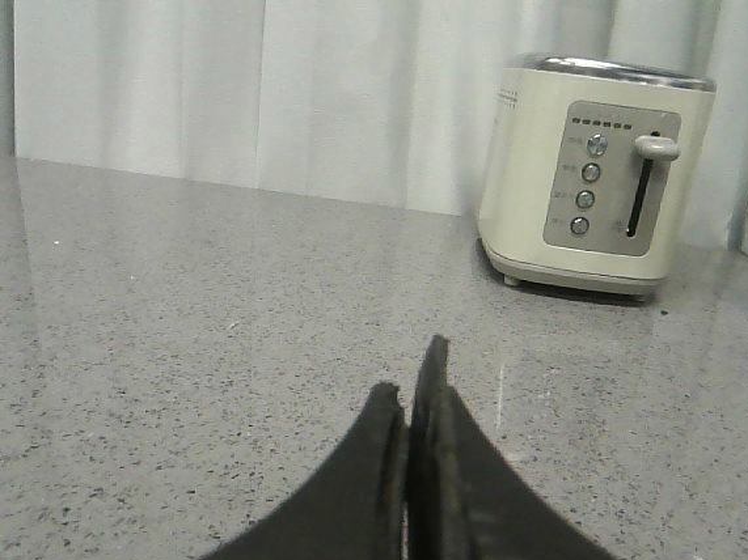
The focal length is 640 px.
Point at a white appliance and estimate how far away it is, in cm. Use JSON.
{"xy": [595, 147], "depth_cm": 47.6}
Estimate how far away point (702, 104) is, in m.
0.470
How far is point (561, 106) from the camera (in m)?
0.470
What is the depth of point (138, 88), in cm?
72.5
